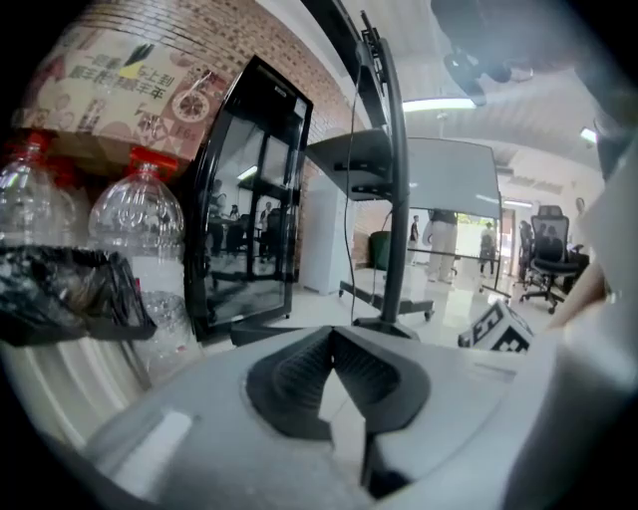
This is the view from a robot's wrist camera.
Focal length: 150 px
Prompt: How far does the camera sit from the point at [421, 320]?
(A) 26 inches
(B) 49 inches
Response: (A)

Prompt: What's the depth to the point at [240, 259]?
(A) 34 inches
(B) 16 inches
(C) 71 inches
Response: (B)

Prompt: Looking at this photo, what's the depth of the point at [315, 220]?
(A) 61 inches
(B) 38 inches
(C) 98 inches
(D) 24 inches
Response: (B)

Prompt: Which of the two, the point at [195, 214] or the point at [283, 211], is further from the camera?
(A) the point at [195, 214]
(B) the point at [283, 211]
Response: (B)

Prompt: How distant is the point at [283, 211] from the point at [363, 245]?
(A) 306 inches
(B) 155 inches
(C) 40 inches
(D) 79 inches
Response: (D)

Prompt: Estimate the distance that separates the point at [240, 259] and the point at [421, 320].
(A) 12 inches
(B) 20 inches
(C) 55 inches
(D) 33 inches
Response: (D)

